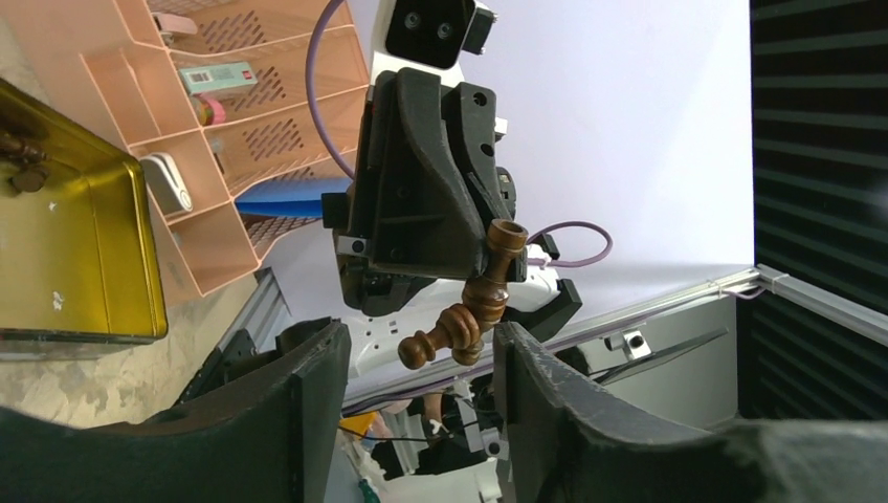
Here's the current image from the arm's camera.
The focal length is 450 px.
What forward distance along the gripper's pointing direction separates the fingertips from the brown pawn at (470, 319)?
1.0 centimetres
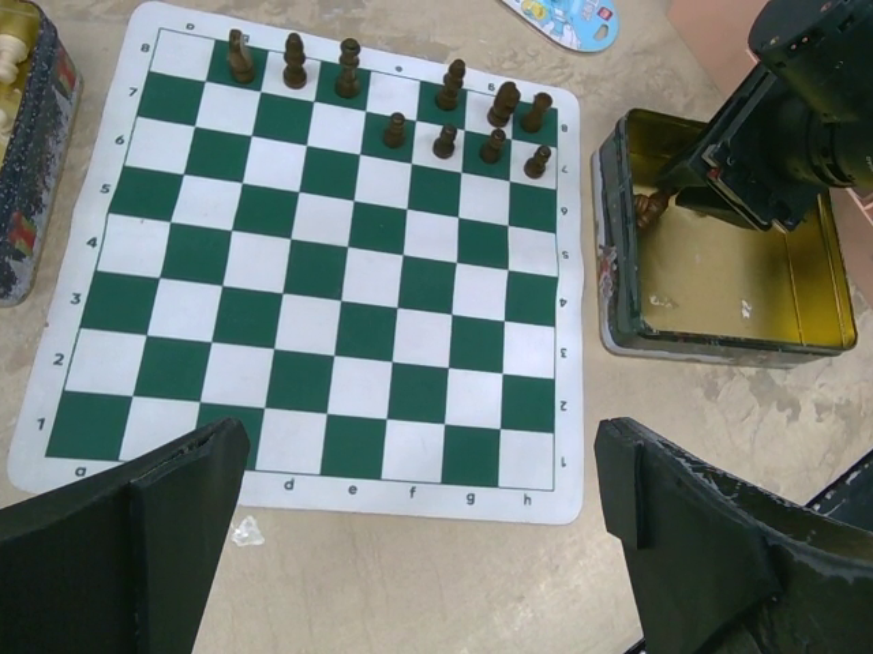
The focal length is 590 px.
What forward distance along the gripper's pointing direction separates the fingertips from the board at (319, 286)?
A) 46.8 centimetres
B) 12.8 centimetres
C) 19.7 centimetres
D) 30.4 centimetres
C)
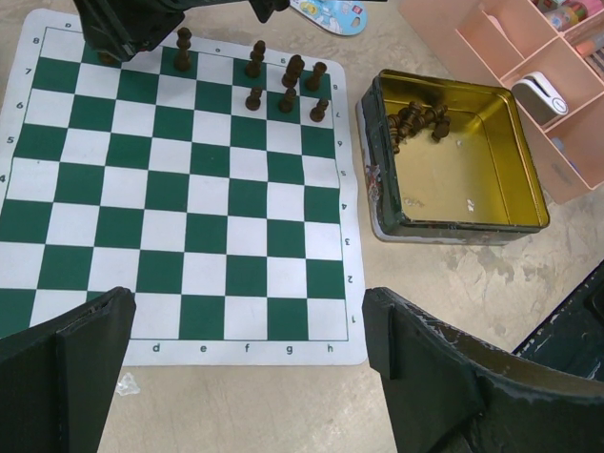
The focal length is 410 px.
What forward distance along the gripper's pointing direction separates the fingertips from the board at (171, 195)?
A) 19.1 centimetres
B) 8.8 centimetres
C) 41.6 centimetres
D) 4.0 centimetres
A)
